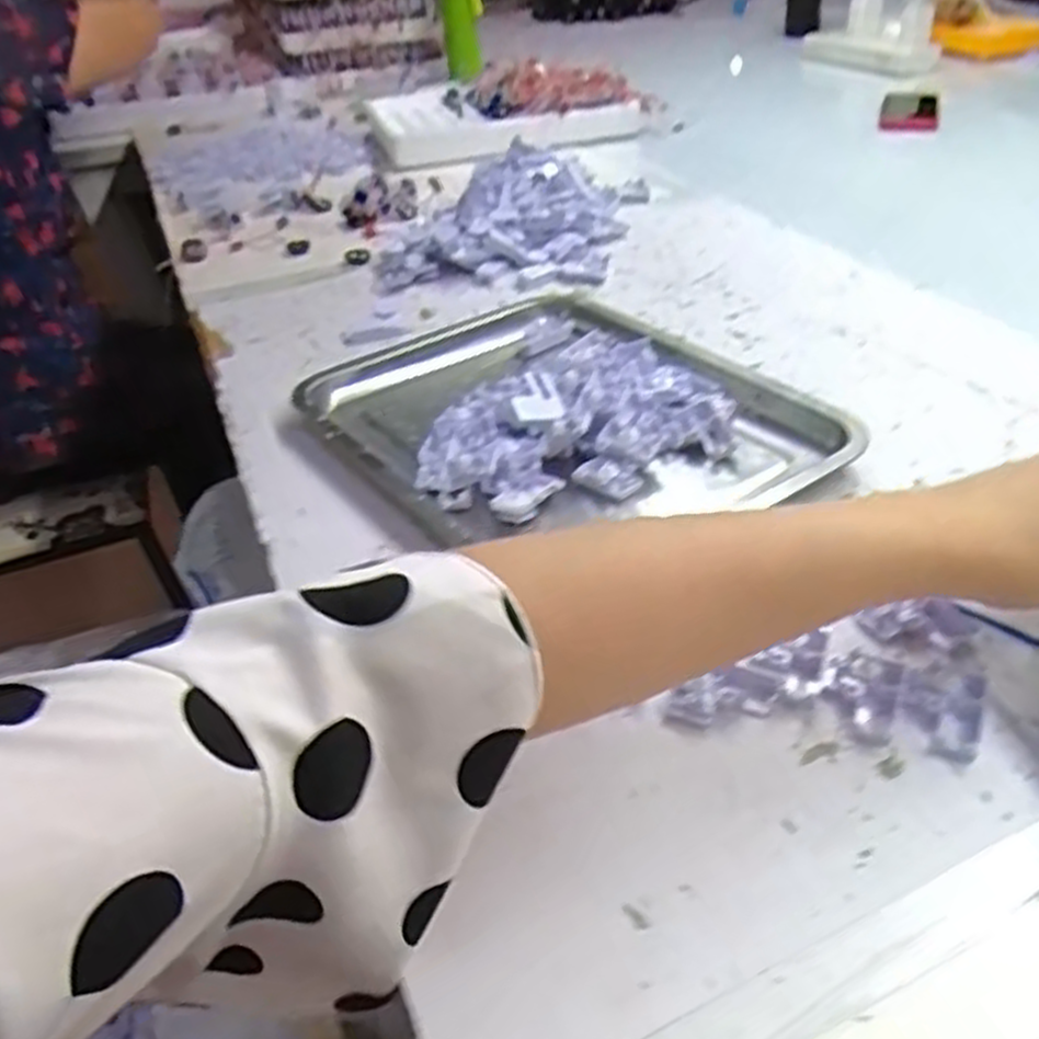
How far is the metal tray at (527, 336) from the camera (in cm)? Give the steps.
Edge pixels: (367, 480), (856, 418)
Physical span ≈ 33.7 cm
Span in pixels = √((856 - 367)² + (480 - 418)²) = 493 px
Focal length ≈ 870 px
Depth = focal length · physical span / span in pixels = 870 · 33.7 / 493 = 59.5 cm
